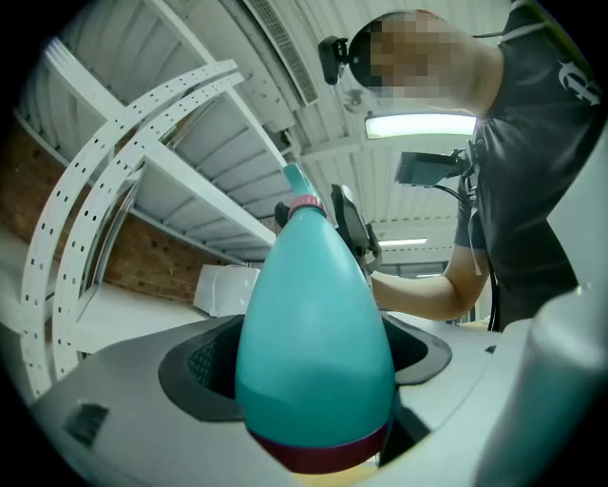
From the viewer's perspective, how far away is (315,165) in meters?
1.837

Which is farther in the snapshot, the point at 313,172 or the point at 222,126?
the point at 313,172

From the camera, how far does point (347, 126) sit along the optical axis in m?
1.279

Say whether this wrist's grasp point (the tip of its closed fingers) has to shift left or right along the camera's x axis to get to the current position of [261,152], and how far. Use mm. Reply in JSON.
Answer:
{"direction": "left", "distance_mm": 260}

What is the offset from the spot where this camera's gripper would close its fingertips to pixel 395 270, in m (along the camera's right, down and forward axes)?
(2.628, 0.766, 3.852)

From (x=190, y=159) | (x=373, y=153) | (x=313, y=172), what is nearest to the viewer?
(x=190, y=159)

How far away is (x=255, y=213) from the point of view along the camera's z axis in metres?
1.253

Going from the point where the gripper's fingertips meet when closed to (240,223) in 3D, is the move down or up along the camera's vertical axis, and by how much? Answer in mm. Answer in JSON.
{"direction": "up", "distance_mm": 125}

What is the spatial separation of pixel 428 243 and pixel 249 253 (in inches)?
152.25

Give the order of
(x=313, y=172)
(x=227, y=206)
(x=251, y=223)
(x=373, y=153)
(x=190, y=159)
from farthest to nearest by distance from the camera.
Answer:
(x=313, y=172) → (x=373, y=153) → (x=190, y=159) → (x=251, y=223) → (x=227, y=206)

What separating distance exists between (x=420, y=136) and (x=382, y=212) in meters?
1.805

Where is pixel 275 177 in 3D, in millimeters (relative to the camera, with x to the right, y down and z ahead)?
(-209, -410, 831)

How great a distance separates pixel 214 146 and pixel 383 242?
10.785 feet

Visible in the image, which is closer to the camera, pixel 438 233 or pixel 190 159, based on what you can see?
pixel 190 159

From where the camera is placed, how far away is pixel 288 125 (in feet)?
3.534

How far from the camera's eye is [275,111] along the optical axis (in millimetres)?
955

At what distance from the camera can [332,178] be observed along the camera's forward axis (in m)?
2.020

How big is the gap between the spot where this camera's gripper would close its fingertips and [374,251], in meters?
0.121

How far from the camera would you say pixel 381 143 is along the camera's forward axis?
1084mm

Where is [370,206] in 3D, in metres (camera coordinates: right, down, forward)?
(1.144, -0.679, 2.495)

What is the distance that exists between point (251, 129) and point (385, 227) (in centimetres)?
292.7

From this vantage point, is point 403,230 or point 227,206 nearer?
point 227,206

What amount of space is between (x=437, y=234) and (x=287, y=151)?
3.368 meters

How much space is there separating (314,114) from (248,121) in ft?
3.746

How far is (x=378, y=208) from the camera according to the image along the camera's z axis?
2496mm

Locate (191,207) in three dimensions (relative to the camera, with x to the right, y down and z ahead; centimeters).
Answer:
(-44.7, -13.7, 45.2)

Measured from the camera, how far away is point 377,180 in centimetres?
191.1
